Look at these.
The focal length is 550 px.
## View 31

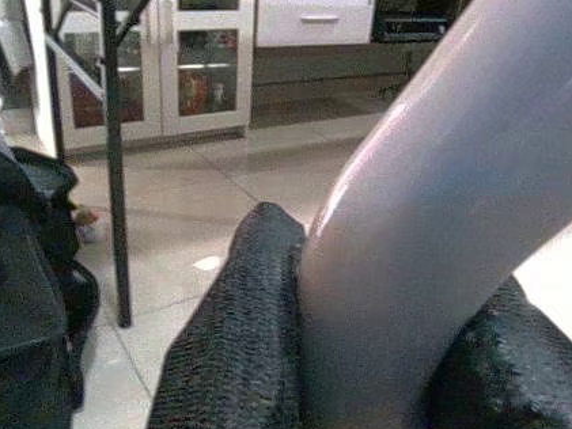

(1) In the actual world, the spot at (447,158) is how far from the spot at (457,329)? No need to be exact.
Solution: Around 21 mm, point to point.
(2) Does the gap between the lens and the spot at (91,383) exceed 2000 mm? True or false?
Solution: false
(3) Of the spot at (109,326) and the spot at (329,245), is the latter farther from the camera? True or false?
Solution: false
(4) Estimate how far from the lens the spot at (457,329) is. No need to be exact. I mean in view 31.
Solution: It's about 65 mm away.
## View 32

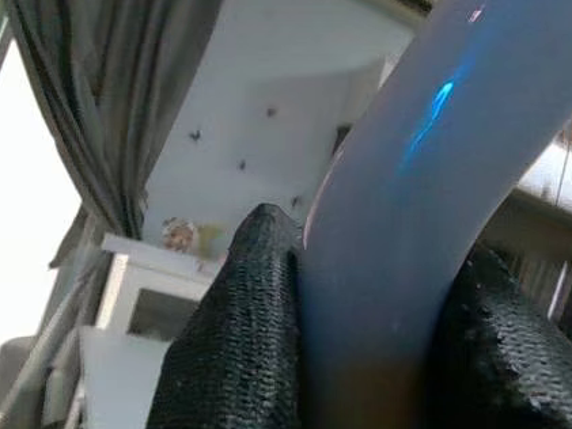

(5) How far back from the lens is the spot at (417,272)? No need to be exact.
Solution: Close to 68 mm.
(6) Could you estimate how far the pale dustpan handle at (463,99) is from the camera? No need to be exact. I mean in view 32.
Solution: It's roughly 65 mm from the lens.
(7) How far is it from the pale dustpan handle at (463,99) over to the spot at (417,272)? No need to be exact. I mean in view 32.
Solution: I get 22 mm.
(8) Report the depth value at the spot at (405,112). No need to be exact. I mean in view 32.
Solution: About 68 mm from the camera.
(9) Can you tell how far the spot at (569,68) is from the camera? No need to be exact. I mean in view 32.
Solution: Roughly 65 mm.
